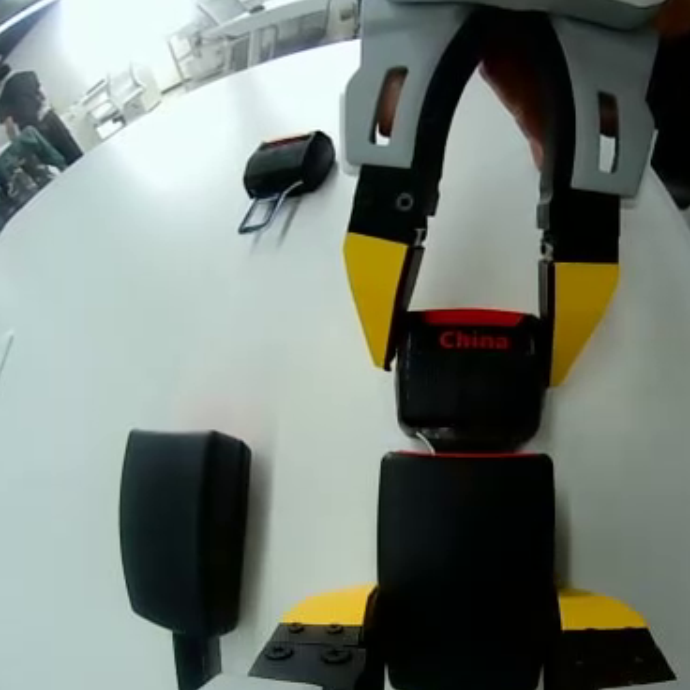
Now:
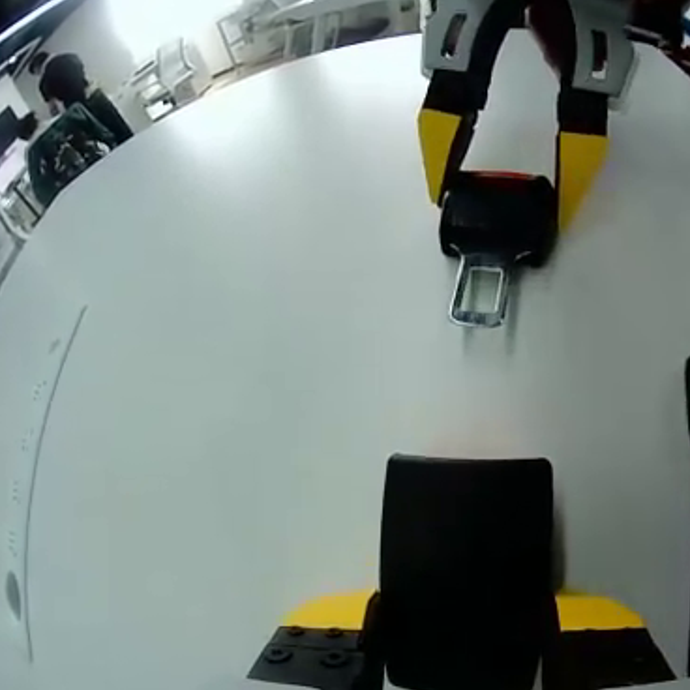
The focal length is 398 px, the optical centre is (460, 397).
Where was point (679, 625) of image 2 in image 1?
hidden
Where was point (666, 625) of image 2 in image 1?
hidden
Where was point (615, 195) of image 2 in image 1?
hidden
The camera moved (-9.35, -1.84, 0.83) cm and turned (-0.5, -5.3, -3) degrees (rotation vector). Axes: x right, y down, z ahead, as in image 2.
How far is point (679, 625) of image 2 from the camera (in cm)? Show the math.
Match in image 1: hidden, so can't triangulate
Depth ≈ 11.3 cm
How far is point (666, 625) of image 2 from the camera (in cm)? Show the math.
Match in image 1: hidden, so can't triangulate
Depth ≈ 11.3 cm
